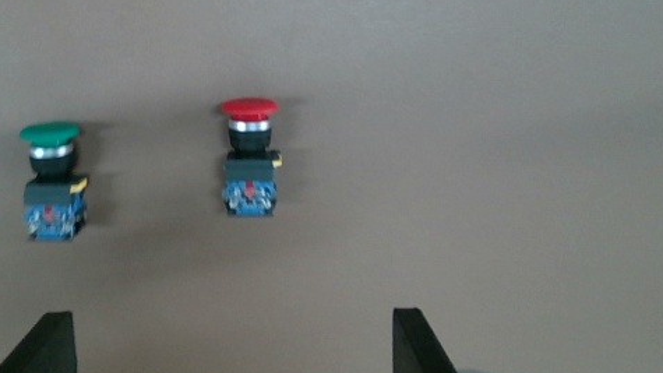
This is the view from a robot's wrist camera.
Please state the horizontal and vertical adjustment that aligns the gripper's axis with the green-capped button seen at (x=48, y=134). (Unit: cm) left by 13.7 centimeters, up by 2.8 centimeters
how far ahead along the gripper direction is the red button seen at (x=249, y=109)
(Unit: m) 0.204 meters
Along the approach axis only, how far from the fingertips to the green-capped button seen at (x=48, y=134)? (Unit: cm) 20.7 centimeters
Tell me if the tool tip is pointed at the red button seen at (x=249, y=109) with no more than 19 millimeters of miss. no
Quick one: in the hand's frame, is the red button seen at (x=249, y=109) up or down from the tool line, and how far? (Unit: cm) up by 4.5 centimeters
